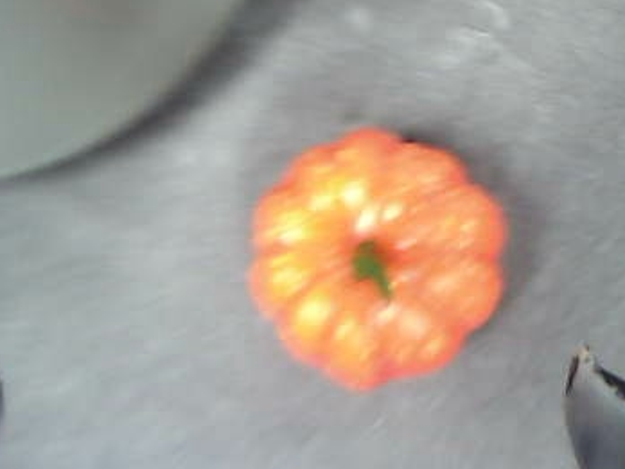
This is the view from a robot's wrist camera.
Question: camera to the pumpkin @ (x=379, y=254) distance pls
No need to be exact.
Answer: roughly 0.25m

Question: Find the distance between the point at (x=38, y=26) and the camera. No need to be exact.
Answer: roughly 0.23m

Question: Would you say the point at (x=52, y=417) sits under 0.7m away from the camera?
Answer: yes

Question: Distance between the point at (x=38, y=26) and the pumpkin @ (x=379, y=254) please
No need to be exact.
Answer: roughly 0.12m

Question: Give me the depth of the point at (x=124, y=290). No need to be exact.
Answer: roughly 0.31m

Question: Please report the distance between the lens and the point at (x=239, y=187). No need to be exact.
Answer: roughly 0.31m

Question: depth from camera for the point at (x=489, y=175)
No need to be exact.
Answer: roughly 0.30m

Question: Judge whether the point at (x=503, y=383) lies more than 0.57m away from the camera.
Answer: no

